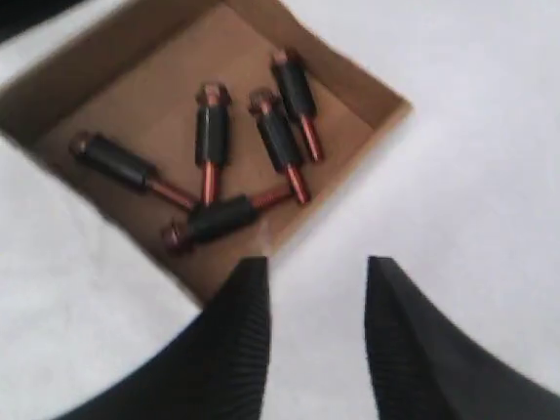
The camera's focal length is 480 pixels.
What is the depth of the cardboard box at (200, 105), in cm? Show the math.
True size ≈ 17.8 cm
Edges: (106, 215), (284, 8)
Size in pixels = √((284 - 106)² + (215 - 8)²) = 273 px
Depth = focal length · true size / size in pixels = 480 · 17.8 / 273 = 31.3 cm
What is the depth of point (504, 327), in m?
0.285
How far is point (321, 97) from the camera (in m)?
0.348
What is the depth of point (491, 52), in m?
0.348
